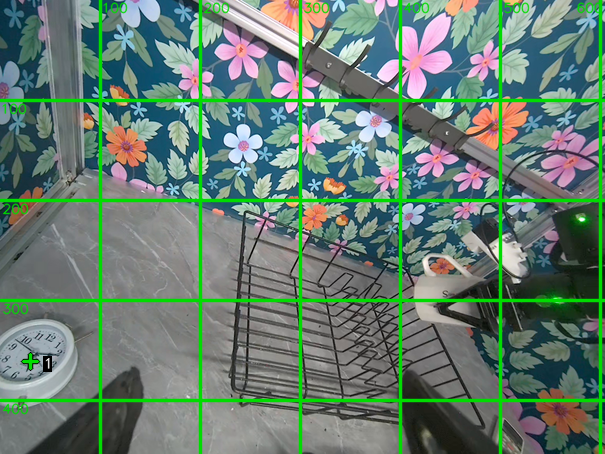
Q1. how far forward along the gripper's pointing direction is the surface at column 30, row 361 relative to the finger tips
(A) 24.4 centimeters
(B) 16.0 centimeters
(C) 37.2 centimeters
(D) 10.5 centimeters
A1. (B) 16.0 centimeters

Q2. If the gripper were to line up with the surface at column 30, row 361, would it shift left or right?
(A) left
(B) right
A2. (A) left

